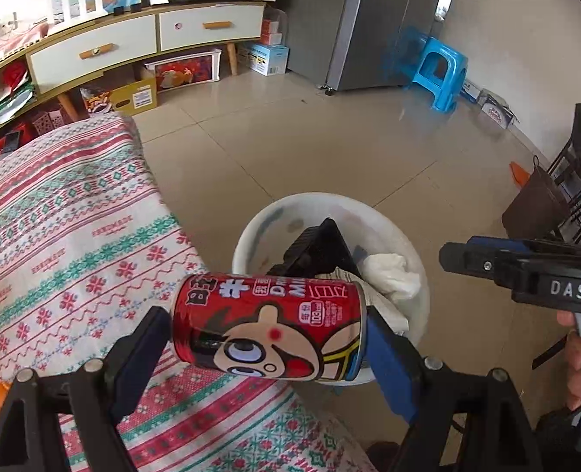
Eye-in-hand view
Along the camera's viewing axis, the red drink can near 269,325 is 10.2 cm out.
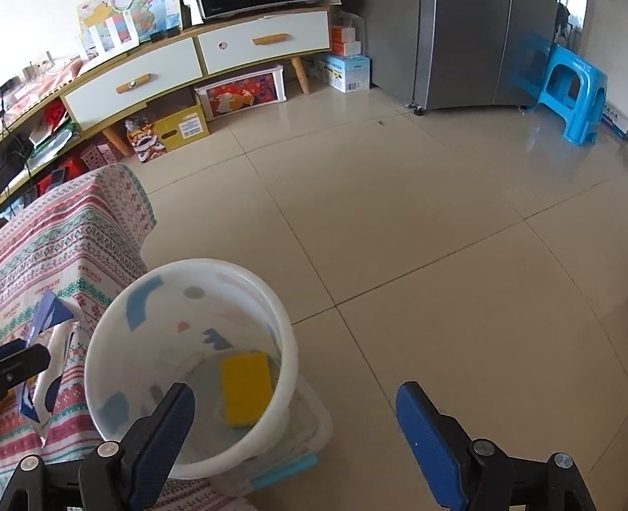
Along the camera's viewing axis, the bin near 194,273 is 26.7 cm out.
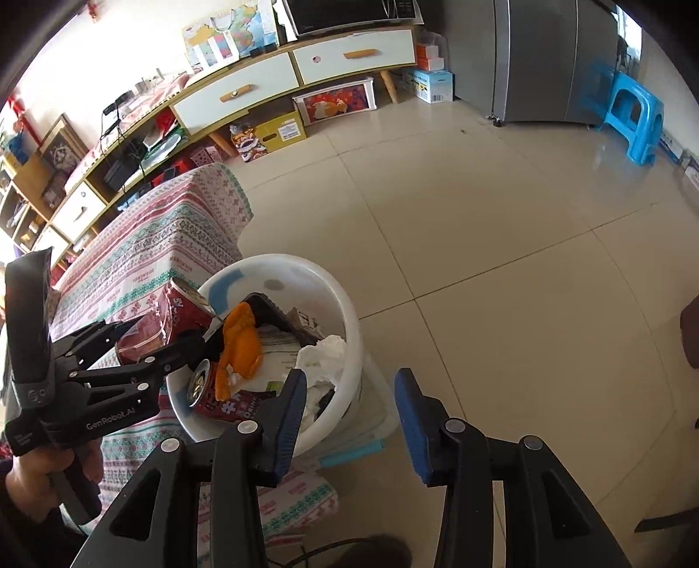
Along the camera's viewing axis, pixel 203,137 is 86.9 cm out.
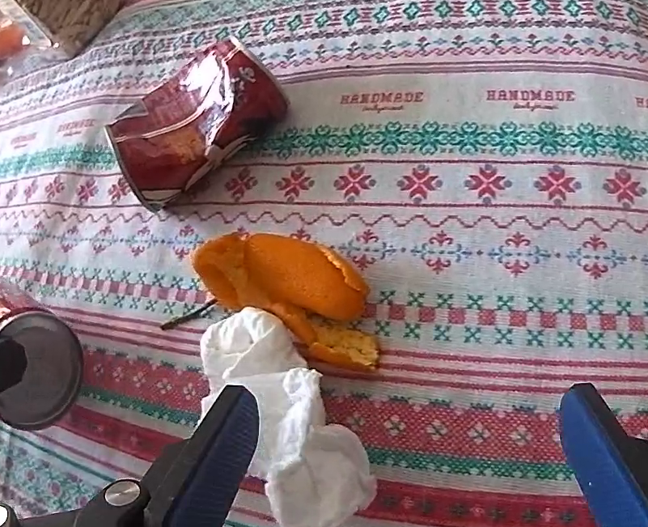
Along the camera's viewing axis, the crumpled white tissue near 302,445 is 13.3 cm out.
